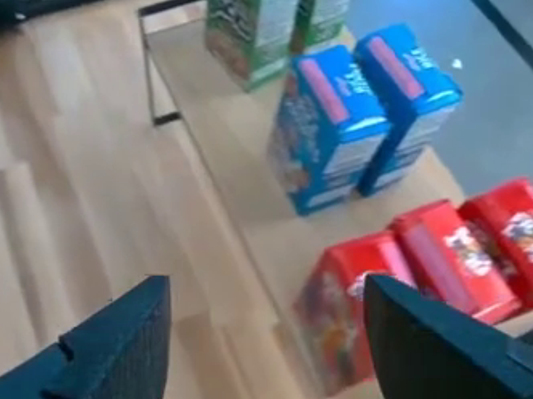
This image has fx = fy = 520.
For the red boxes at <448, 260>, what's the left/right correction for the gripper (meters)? 0.114 right
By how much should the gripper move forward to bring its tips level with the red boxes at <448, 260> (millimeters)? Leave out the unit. 167
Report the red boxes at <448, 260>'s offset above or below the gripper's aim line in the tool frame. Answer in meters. 0.075 down
